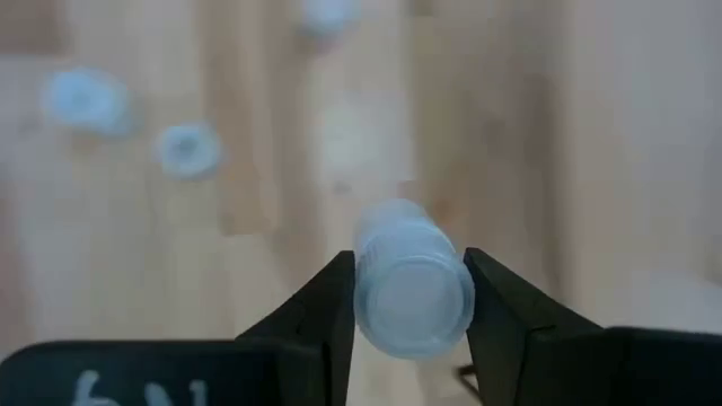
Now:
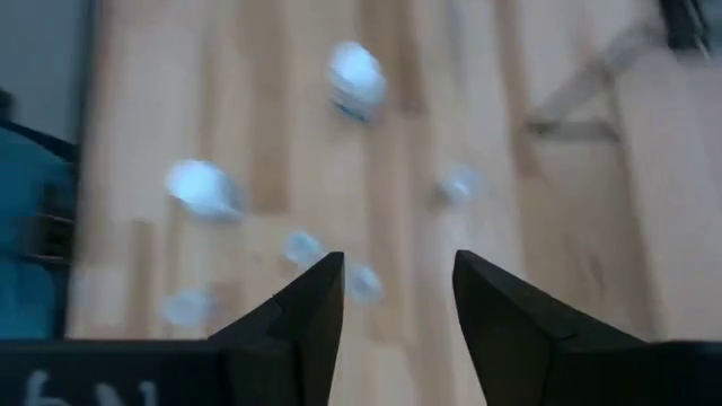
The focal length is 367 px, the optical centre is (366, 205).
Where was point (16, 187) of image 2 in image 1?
out of view
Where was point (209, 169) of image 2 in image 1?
out of view
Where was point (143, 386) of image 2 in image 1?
on the gripper
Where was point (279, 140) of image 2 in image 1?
out of view
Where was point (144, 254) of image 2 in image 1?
out of view
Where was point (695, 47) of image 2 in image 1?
out of view
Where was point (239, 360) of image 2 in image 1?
on the gripper
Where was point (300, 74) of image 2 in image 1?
out of view
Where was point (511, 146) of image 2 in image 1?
out of view
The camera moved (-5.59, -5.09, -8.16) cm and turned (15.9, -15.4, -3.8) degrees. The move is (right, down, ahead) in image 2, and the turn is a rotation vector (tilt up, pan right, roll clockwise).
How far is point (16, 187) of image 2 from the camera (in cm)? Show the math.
Match in image 1: out of view, so can't triangulate
Depth ~ 36.8 cm
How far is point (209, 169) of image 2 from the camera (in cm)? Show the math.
Match in image 1: out of view, so can't triangulate
Depth ~ 33.4 cm
